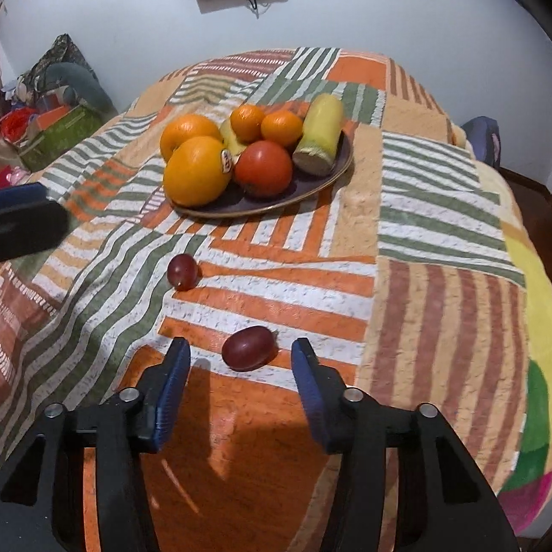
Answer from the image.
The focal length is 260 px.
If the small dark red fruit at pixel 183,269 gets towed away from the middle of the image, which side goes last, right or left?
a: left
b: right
b

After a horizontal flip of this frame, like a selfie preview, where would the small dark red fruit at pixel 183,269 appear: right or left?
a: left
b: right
b

